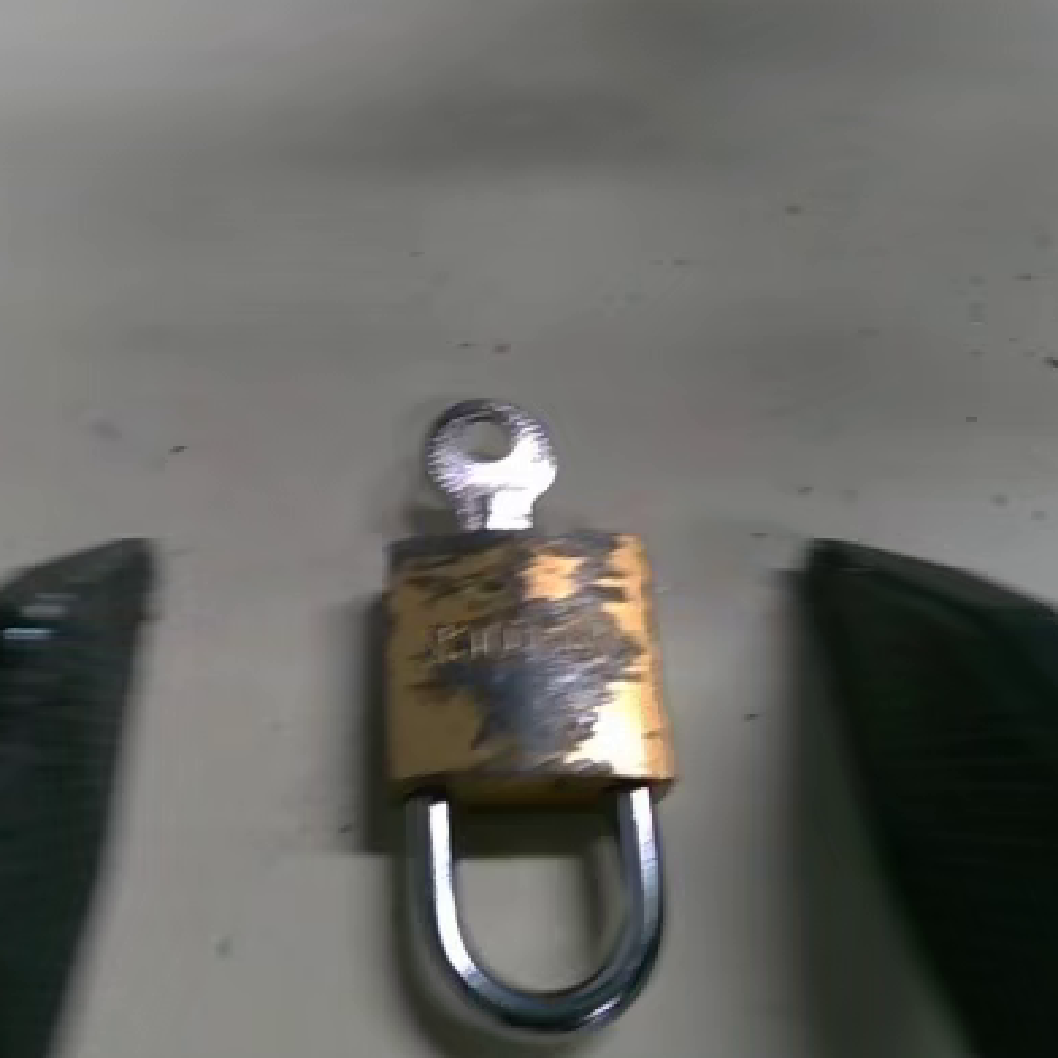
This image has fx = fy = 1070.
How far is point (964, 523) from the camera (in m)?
0.10
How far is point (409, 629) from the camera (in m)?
0.09
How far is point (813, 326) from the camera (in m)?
0.11
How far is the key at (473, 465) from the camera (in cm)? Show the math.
True size ≈ 1.2 cm
Edges: (426, 465), (556, 465)
Size in pixels = 556 - 426 = 130 px
Distance = focal length * true size / size in pixels = 1070 * 1.2 / 130 = 9.9 cm
